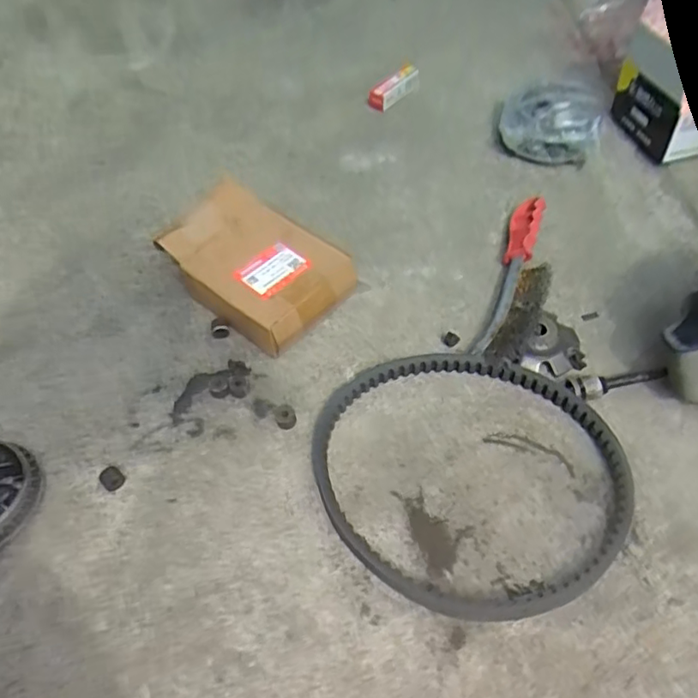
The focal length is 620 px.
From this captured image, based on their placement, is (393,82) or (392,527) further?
(393,82)

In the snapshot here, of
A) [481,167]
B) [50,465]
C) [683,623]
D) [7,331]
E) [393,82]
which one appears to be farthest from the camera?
[393,82]

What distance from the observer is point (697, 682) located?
41.7cm

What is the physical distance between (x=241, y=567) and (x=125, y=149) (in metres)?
0.565

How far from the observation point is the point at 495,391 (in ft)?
1.851

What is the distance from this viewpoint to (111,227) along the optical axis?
2.351 ft

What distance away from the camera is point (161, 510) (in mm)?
512

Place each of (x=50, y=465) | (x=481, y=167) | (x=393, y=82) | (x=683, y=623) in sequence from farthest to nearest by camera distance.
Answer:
1. (x=393, y=82)
2. (x=481, y=167)
3. (x=50, y=465)
4. (x=683, y=623)

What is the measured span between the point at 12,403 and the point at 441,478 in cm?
39.3

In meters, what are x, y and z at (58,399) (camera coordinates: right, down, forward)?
(-0.268, 0.046, 0.574)

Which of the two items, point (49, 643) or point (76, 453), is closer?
point (49, 643)

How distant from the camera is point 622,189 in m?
0.719

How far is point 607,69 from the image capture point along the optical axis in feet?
2.836

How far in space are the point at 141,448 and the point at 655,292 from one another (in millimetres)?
516

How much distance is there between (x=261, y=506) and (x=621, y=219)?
1.631ft

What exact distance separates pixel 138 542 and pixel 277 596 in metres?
0.121

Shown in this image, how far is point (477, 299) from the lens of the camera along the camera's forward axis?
2.061ft

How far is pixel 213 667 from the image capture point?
440 mm

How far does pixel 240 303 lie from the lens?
576 millimetres

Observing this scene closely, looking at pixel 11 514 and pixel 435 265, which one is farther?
pixel 435 265

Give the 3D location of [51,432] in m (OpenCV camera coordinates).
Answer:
(-0.264, 0.074, 0.553)

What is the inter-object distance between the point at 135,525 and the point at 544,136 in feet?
1.976

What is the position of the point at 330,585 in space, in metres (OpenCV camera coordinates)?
(-0.014, 0.179, 0.471)
